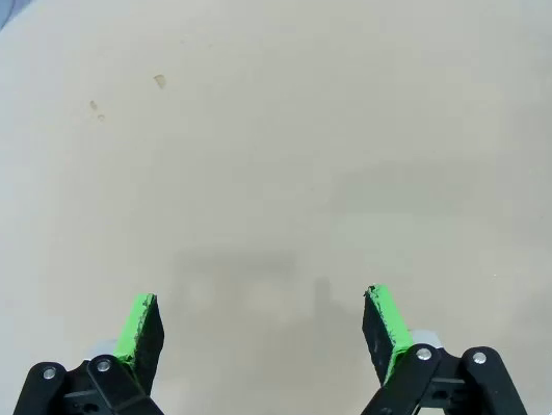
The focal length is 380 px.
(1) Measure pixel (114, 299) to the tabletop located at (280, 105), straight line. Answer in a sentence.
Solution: The distance from pixel (114, 299) to the tabletop located at (280, 105) is 18.6 centimetres.
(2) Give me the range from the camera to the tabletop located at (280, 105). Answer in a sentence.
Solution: The z-distance from the camera to the tabletop located at (280, 105) is 25.9 centimetres.
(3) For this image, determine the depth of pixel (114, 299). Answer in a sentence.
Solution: The picture puts pixel (114, 299) at a depth of 25.6 centimetres.
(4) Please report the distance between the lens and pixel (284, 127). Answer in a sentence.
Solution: The distance from the camera to pixel (284, 127) is 25.7 centimetres.
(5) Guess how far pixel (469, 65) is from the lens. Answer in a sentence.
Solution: The distance from the camera to pixel (469, 65) comes out to 25.1 centimetres.
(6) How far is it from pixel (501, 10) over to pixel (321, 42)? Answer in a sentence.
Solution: In the real scene, pixel (501, 10) and pixel (321, 42) are separated by 16.7 centimetres, point to point.
